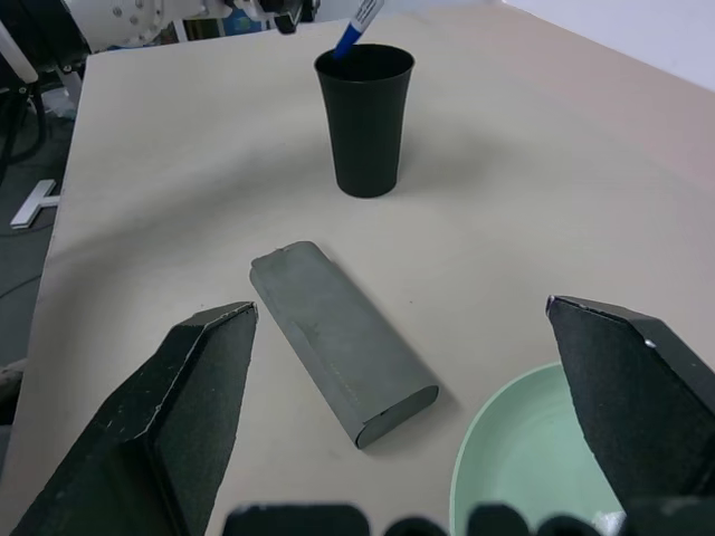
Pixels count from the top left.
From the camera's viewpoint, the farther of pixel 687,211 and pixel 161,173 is pixel 161,173.
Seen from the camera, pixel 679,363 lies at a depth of 0.066 meters.
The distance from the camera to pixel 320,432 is 0.249 meters.
